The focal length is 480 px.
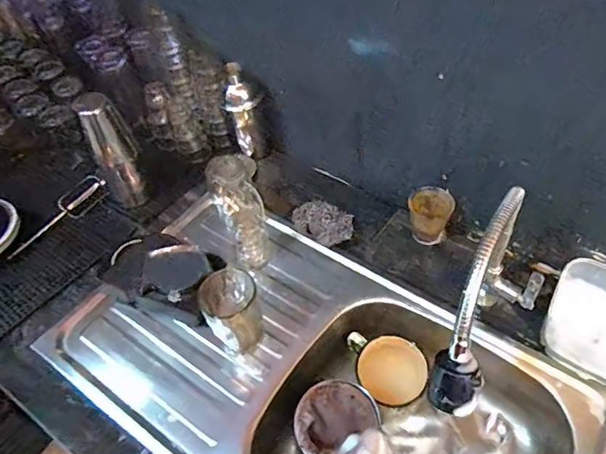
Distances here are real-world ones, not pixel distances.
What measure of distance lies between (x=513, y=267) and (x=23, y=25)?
1.17m

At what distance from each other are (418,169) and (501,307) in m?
0.26

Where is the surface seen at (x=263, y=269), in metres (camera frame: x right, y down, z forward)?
(-0.066, 0.072, 0.823)

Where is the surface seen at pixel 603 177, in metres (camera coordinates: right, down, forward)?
(0.441, -0.073, 0.675)

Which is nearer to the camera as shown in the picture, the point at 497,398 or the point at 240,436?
the point at 240,436

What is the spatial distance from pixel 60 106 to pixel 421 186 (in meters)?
0.70

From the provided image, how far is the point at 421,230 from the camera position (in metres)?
0.77

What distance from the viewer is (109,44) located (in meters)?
0.99

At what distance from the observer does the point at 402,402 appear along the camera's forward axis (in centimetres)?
67.0

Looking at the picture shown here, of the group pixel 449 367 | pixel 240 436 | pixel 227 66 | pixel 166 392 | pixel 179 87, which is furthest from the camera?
pixel 179 87

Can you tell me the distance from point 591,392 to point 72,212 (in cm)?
89.8

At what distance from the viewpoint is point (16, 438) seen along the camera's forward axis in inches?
51.94

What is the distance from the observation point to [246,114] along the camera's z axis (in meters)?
0.91

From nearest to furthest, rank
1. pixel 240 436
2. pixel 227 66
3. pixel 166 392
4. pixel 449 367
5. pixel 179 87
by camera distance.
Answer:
pixel 449 367
pixel 240 436
pixel 166 392
pixel 227 66
pixel 179 87

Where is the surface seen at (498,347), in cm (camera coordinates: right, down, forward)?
(28.9, 17.9, 69.4)

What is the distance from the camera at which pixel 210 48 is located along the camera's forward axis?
90.0 cm

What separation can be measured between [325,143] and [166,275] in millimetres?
374

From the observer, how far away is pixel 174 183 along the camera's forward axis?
0.99 meters

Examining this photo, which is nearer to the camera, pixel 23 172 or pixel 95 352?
pixel 95 352

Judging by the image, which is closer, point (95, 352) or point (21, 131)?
point (95, 352)

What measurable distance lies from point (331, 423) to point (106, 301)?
15.90 inches

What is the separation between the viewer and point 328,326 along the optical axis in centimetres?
73.5

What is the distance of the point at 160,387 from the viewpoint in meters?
0.72
